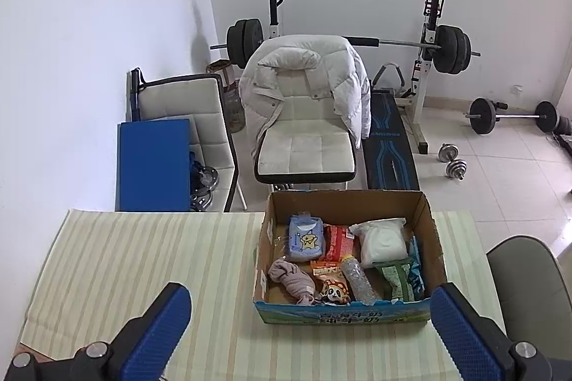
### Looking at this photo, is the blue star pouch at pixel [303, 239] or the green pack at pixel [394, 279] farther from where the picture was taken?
the blue star pouch

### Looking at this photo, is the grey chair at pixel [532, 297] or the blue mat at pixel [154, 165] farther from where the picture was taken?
the blue mat

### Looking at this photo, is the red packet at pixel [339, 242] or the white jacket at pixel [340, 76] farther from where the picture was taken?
the white jacket

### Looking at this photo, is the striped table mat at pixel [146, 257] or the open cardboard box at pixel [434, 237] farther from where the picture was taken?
the striped table mat

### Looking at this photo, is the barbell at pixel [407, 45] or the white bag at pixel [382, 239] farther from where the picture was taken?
the barbell

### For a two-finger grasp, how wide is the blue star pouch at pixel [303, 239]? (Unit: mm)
77 millimeters

